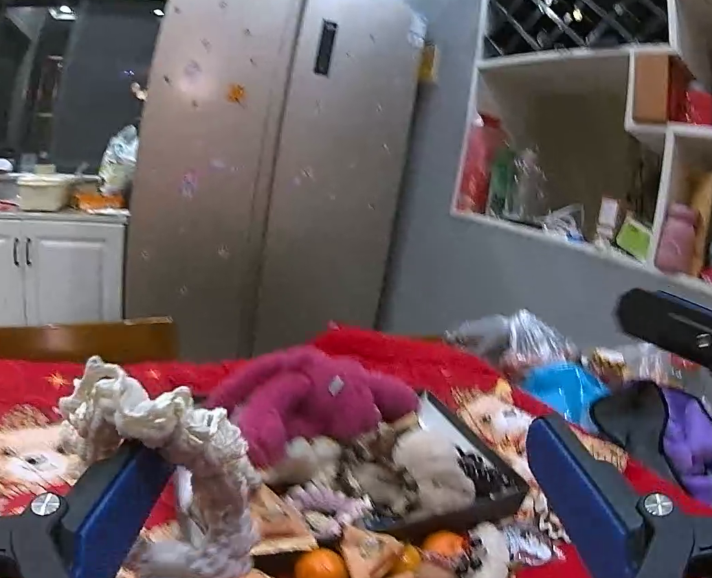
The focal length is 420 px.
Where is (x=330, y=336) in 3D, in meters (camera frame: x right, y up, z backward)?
(-0.042, -0.077, -0.682)

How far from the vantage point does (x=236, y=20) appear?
3.503ft

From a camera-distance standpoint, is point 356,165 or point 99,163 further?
point 99,163

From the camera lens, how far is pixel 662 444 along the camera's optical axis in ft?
1.454

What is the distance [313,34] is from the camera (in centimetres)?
118.1

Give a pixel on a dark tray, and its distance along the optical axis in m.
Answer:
[498,478], 0.371 m

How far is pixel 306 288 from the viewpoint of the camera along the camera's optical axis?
4.713 feet

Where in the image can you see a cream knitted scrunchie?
(168, 433)

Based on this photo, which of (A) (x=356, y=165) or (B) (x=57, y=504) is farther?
(A) (x=356, y=165)

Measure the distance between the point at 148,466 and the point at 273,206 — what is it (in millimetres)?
1274

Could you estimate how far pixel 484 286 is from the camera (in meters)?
1.198

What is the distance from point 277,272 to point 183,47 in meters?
0.792

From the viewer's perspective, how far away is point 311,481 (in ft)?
1.084

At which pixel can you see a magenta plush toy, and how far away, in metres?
(313, 399), 0.343 metres

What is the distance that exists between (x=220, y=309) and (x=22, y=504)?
1.114 metres

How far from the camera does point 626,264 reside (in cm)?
79.1

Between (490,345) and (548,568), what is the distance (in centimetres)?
57.4

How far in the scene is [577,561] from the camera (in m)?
0.289

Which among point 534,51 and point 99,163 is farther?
point 99,163

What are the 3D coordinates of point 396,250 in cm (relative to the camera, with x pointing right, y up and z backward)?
(15.4, 14.6, -158.0)
